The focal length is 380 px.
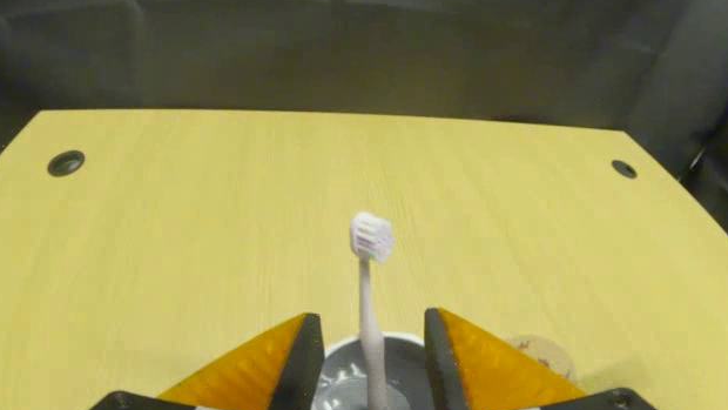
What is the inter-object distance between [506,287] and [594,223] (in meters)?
0.193

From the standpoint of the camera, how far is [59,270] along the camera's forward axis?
0.269m

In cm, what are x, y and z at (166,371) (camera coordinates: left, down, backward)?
(15.0, 15.1, -23.5)

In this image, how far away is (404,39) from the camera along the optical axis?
500 mm

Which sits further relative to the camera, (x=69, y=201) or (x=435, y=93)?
(x=435, y=93)

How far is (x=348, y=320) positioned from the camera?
0.991ft

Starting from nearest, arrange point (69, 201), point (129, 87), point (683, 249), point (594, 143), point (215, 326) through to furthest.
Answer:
1. point (215, 326)
2. point (69, 201)
3. point (683, 249)
4. point (129, 87)
5. point (594, 143)

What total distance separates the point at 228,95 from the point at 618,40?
0.671m

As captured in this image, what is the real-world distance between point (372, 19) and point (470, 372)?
51.1cm

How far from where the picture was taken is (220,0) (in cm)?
41.8

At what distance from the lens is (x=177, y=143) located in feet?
1.446

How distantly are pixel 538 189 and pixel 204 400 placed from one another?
48.3 cm

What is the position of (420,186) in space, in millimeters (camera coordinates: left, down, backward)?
(-68, -25, -446)

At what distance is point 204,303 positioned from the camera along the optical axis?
0.288 m

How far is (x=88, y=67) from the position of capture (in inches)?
17.75

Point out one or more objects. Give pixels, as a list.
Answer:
- cup (409,407)

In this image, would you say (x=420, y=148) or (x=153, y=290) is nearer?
(x=153, y=290)

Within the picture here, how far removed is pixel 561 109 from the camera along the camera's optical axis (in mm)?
603
